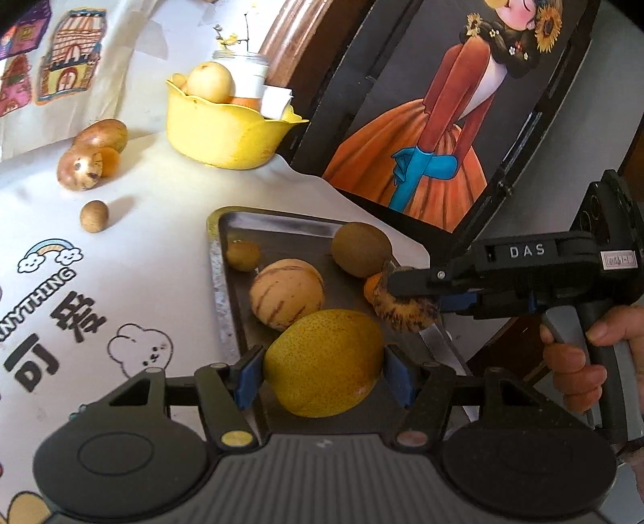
How far back from the lens is the brown kiwi located at [361, 249] in centimetres? Number only. -> 28
Depth estimate for the small brown fruit located at [242, 255], please. In centimetres, please. Number only. -> 23
Along the viewing direction, how far away is the metal tray located at [219, 290] in centimetres? Number only. -> 20
What's the depth to the yellow bowl located at [226, 133] in centimetres? Number only. -> 31
The big yellow pear located at [324, 360] and the small orange located at [109, 161]: which is further from the camera? -> small orange
Tell me the distance from the camera to the spot at pixel [122, 196]. In centimetres, please. Number only. -> 24
The framed painting located at [435, 113] is how far from the camera in centimetres? Number only. -> 70
What depth does the camera see the pale striped fruit located at [287, 298] at in centimetres? Number only. -> 19
